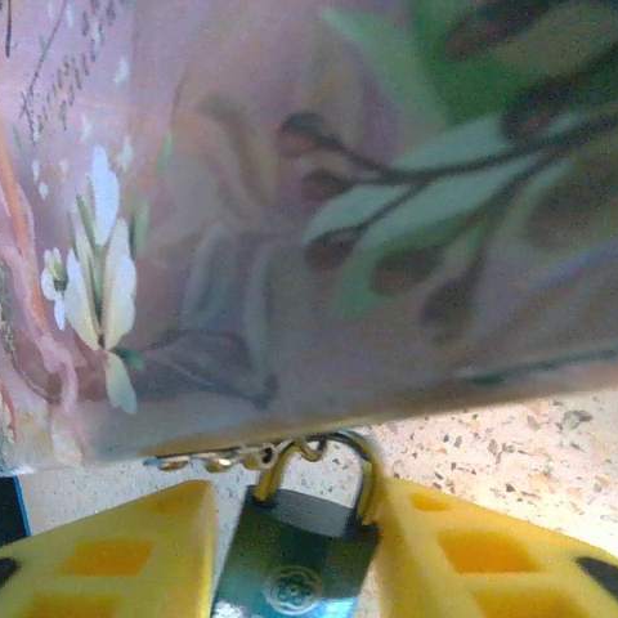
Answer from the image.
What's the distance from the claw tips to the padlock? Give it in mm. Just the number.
16
